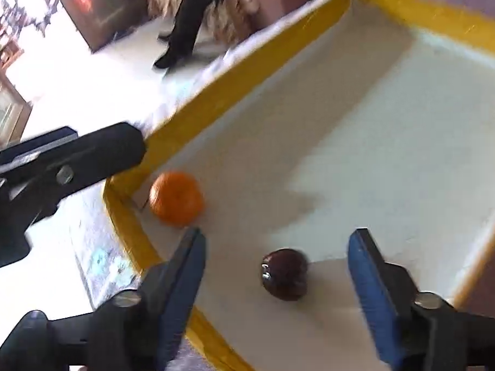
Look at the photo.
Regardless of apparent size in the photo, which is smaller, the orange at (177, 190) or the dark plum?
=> the dark plum
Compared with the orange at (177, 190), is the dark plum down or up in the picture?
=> down
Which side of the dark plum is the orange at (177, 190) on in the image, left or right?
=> left
